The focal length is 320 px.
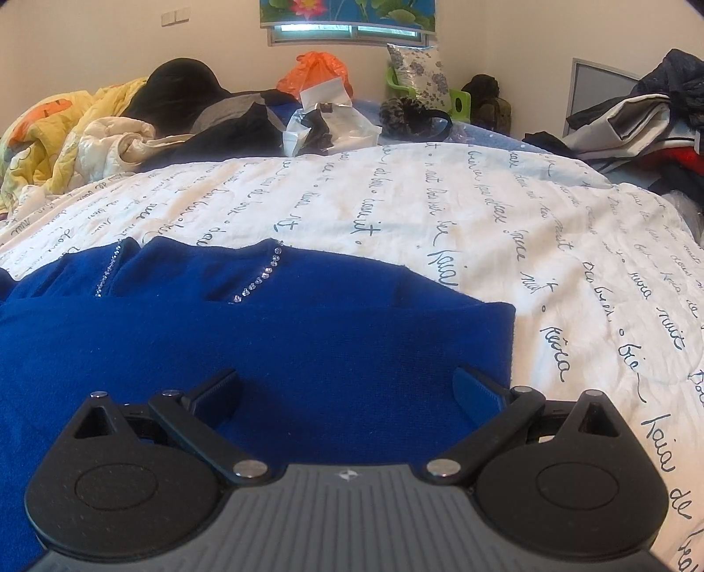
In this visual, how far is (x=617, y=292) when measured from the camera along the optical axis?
0.195 m

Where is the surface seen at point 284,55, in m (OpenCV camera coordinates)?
(-0.400, -1.471, 1.626)

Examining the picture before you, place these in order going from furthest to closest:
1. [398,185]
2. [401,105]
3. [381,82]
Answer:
[381,82] > [401,105] > [398,185]

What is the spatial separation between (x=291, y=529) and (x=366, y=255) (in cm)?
20.7

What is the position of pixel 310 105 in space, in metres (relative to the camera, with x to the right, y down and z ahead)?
(-0.074, -0.364, 0.565)

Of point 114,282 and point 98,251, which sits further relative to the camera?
point 98,251

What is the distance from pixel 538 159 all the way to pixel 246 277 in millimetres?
474

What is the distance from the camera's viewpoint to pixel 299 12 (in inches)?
57.94

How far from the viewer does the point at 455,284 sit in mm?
205

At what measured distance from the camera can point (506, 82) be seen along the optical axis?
1.936 m

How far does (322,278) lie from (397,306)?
0.177 ft

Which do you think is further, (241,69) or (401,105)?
(241,69)

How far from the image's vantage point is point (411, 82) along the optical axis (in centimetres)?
180.5

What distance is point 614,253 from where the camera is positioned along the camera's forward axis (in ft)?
0.788

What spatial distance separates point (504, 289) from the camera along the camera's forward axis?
0.199 m

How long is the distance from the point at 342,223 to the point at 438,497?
0.253 meters

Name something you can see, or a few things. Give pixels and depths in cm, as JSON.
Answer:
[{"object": "white script-printed quilt", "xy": [440, 219], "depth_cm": 28.3}, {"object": "blue knit sweater", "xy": [273, 334], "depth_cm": 17.0}]

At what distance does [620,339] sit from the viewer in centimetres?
15.7
